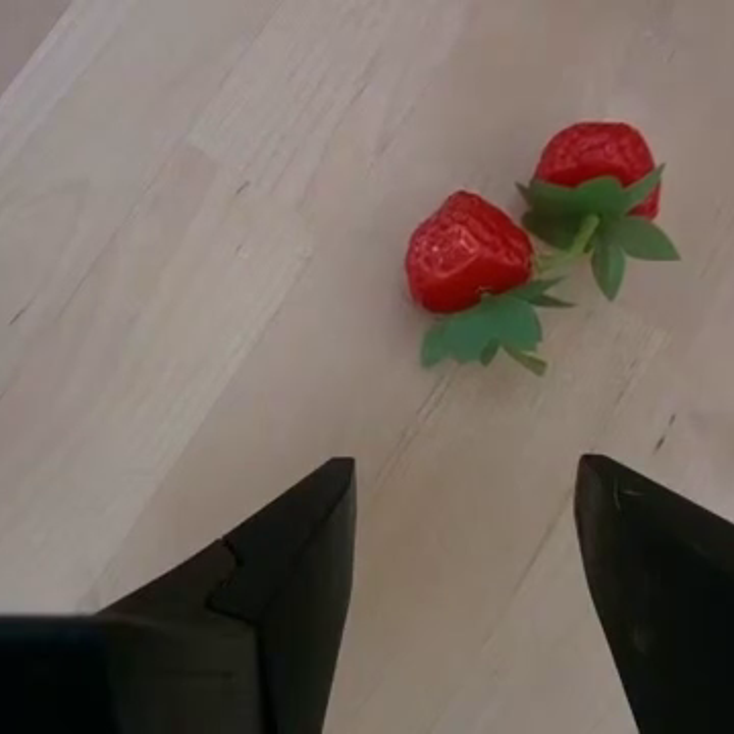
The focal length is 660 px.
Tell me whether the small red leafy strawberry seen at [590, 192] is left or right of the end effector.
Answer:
Right!
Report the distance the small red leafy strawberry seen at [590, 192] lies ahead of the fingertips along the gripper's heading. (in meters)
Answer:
I'd say 0.063 meters.
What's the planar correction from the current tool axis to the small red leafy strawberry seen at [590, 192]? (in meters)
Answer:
It's 0.037 meters right and 0.043 meters up in the gripper's frame.
